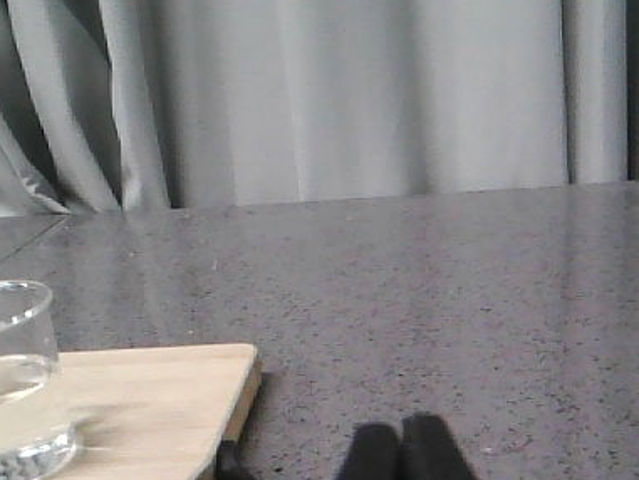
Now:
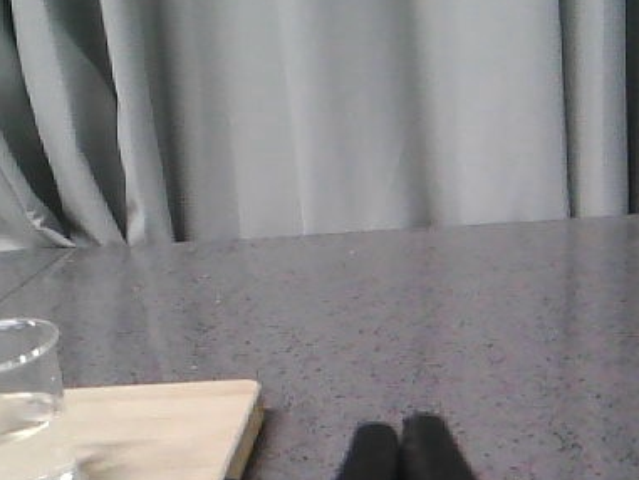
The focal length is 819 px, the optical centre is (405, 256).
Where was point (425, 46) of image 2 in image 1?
[422, 9]
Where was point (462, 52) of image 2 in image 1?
[460, 16]
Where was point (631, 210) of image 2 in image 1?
[630, 176]
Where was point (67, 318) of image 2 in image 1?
[63, 283]
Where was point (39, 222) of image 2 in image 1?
[33, 189]
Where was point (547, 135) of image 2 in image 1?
[546, 100]
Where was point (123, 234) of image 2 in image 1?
[118, 201]
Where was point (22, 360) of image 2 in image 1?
[15, 320]
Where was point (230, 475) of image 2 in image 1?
[227, 437]
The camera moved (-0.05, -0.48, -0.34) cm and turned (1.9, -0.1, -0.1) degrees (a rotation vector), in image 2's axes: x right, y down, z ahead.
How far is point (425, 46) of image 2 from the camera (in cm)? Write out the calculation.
Match in image 1: (422, 9)
Lens distortion: small
Corrected for the turn = (422, 9) rotated by (-1.9, 0.1, 0.1) degrees = (424, 38)
Disparity in y = 38 - 46 = -8 px, too small to triangulate
Estimated depth ≈ 68.1 cm
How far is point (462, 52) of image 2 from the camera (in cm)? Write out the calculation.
Match in image 1: (460, 16)
Lens distortion: small
Corrected for the turn = (460, 16) rotated by (-1.9, 0.1, 0.1) degrees = (461, 45)
Disparity in y = 45 - 52 = -7 px, too small to triangulate
Estimated depth ≈ 67.4 cm
